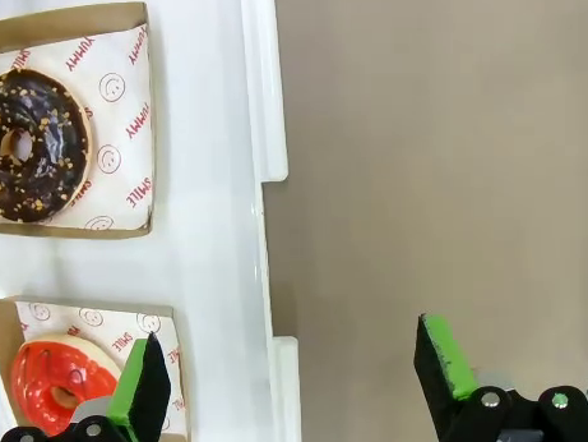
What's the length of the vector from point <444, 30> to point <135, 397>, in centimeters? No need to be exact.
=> Straight line: 26 cm.
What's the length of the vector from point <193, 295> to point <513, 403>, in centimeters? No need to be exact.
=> Straight line: 22 cm.
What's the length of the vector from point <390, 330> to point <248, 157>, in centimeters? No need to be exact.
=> Straight line: 15 cm.
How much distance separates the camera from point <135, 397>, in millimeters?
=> The depth is 110 mm.
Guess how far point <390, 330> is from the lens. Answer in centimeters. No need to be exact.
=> 30 cm from the camera.
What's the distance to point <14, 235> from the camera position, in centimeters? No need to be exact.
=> 28 cm or so.
